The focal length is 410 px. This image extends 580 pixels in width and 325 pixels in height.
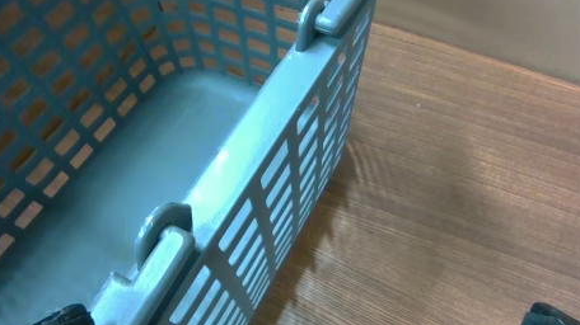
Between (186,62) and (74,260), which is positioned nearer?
(74,260)

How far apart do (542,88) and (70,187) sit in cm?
53.7

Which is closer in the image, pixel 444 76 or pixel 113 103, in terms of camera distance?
pixel 113 103

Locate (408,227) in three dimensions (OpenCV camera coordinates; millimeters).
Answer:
(119, 65, 403)

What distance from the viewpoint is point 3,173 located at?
13.97 inches

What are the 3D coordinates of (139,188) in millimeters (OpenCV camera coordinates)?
(-152, 27, 427)

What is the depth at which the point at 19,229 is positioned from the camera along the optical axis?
39.3 centimetres

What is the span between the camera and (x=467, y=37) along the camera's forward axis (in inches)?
20.19

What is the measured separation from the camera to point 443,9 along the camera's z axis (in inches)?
19.78

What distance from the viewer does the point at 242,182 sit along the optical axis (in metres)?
0.142

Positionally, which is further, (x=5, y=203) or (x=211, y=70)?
(x=211, y=70)

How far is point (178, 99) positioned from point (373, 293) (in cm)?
30.1

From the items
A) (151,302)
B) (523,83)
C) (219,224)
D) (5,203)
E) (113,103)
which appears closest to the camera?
(151,302)

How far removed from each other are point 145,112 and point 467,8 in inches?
15.43

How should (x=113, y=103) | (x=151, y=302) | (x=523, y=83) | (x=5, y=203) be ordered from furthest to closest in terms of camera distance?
1. (x=523, y=83)
2. (x=113, y=103)
3. (x=5, y=203)
4. (x=151, y=302)

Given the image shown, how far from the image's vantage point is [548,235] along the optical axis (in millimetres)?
383

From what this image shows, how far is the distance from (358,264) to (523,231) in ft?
0.544

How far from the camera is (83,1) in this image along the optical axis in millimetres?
368

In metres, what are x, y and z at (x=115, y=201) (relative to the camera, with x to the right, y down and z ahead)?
(-0.175, 0.039, 0.421)

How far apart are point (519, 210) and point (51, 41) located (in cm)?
45.5

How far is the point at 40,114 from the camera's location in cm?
37.0

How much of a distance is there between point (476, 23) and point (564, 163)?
195 millimetres

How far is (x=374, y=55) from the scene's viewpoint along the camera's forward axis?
20.99 inches
